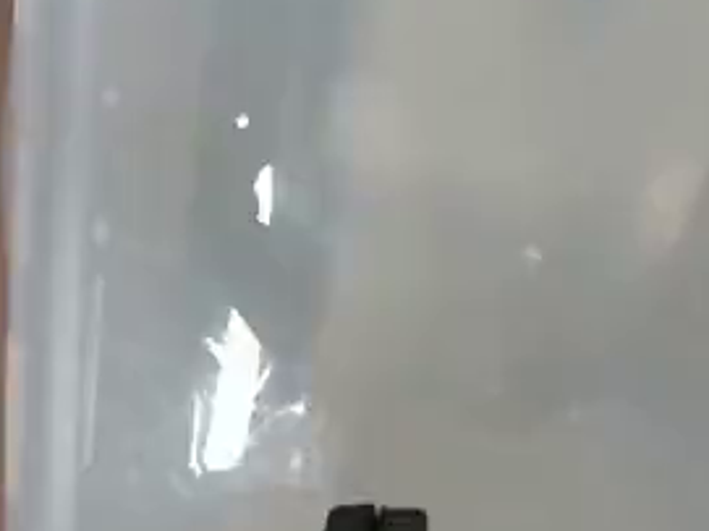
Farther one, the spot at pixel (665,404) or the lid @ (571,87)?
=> spot at pixel (665,404)
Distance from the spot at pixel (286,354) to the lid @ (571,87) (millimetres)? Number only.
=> 110
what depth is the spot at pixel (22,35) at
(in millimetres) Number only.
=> 268
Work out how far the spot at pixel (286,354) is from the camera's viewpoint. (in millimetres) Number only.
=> 291
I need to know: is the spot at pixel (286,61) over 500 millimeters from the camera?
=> Nope
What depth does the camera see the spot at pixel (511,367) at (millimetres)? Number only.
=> 284
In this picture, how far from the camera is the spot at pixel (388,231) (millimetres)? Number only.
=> 270
